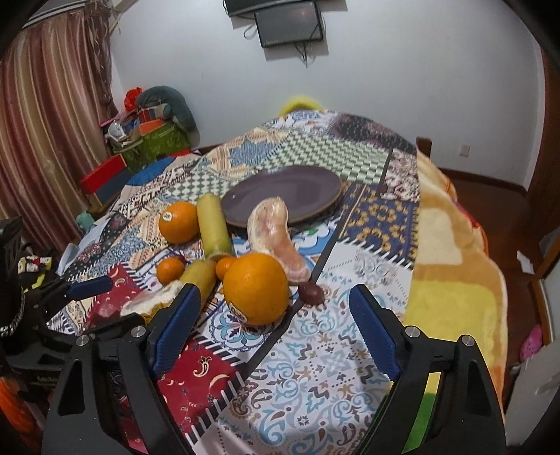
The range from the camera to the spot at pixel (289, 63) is 108.1 cm.
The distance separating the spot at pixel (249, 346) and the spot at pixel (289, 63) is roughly 150.1 cm.
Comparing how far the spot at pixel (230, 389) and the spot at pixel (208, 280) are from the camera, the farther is the spot at pixel (208, 280).
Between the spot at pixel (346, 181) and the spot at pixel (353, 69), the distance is 118.5 cm.
